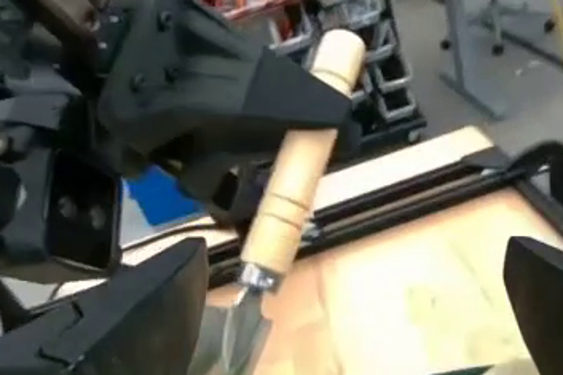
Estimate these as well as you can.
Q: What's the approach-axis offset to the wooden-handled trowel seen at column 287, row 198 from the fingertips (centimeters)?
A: 6.1
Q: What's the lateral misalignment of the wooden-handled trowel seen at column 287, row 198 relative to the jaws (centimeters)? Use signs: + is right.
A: -1.6
